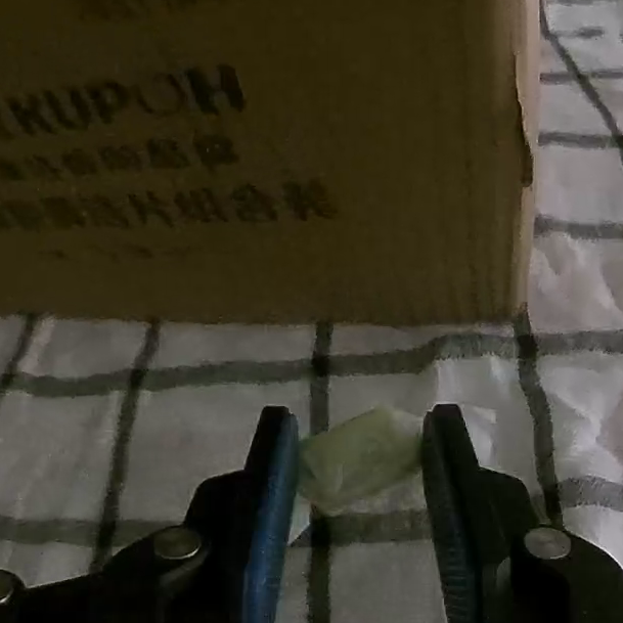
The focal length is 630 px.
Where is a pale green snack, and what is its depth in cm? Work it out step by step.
Position in the image: (369, 451)
Endpoints: (343, 422), (377, 492)
Size in the image = sqrt((377 - 343)^2 + (492 - 422)^2) = 78 px
Physical size ≈ 1.5 cm
Depth = focal length * physical size / size in the image = 630 * 1.5 / 78 = 12.1 cm
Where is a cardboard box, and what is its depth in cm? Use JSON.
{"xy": [210, 54], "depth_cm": 12.6}
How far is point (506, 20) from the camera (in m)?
0.114
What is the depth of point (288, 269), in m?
0.176
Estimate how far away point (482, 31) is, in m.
0.115
